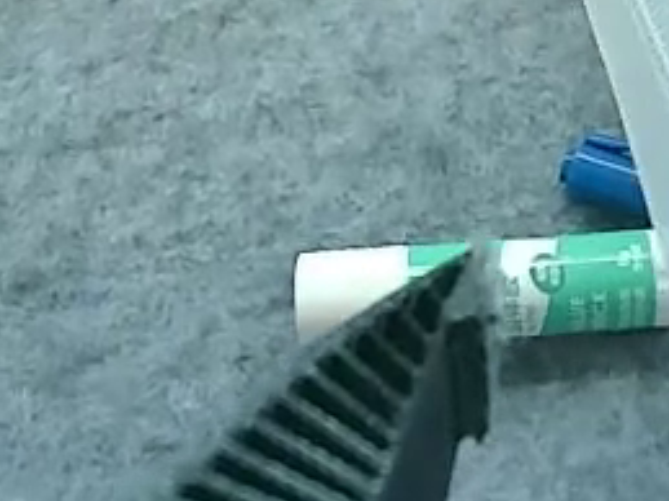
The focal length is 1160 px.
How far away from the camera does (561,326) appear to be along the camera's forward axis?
236 mm

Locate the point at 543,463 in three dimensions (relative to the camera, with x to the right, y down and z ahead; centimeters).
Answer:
(4.1, 4.2, 23.1)

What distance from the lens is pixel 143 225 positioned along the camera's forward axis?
0.889ft

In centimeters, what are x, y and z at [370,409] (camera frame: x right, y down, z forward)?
(0.3, 1.4, 11.0)

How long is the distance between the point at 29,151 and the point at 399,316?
0.185 metres

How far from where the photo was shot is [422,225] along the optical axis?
25.7 centimetres

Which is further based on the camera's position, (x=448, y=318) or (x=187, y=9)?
(x=187, y=9)

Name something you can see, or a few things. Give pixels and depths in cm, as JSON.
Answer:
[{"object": "blue cap", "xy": [595, 171], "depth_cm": 25.1}, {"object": "green-and-white glue stick", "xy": [587, 285], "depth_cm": 23.2}]

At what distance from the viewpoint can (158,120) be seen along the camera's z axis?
0.932 ft

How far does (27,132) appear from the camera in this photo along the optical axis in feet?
0.945

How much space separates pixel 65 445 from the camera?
0.818ft

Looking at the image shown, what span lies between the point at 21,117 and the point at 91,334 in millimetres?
62

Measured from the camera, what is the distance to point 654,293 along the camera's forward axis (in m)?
0.229

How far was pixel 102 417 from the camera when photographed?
25.1cm

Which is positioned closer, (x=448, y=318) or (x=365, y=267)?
(x=448, y=318)

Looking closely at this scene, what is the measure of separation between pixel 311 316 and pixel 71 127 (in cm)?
8.3

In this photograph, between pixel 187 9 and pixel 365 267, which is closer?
pixel 365 267

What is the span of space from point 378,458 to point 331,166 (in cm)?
17.2
